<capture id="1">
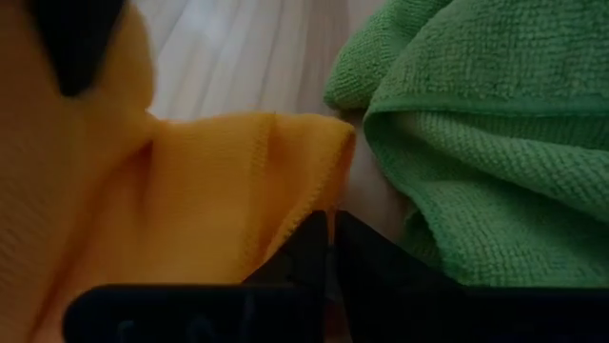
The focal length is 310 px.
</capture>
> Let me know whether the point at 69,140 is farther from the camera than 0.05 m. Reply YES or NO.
YES
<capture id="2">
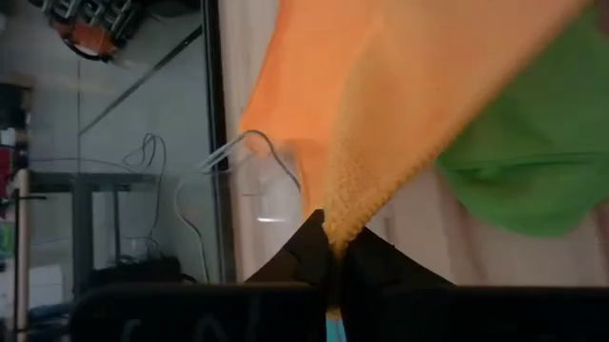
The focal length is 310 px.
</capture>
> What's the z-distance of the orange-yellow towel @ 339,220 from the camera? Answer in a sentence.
The distance between the lens and the orange-yellow towel @ 339,220 is 0.090 m.
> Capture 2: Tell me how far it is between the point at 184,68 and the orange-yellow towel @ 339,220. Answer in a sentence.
The point at 184,68 and the orange-yellow towel @ 339,220 are 2.490 m apart.
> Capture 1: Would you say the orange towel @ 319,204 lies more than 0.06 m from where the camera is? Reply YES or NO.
YES
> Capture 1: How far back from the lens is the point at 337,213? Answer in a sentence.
By my estimate, the point at 337,213 is 0.101 m from the camera.
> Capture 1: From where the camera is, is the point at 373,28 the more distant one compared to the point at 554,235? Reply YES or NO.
YES
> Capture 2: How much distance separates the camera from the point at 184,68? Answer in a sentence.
The camera is separated from the point at 184,68 by 2.268 m.
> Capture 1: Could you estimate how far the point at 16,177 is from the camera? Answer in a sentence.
The photo places the point at 16,177 at a depth of 0.070 m.
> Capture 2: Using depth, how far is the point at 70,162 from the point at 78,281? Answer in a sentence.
As the crow flies, the point at 70,162 to the point at 78,281 is 2.156 m.
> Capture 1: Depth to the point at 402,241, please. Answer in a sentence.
The camera sees the point at 402,241 at a depth of 0.109 m.
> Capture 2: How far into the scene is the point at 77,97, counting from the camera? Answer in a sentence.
The distance between the lens and the point at 77,97 is 3.870 m.
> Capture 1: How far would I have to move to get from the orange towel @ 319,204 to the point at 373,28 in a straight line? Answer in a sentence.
The actual distance between the orange towel @ 319,204 and the point at 373,28 is close to 0.089 m.
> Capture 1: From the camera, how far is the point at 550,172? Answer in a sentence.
The point at 550,172 has a depth from the camera of 0.077 m.
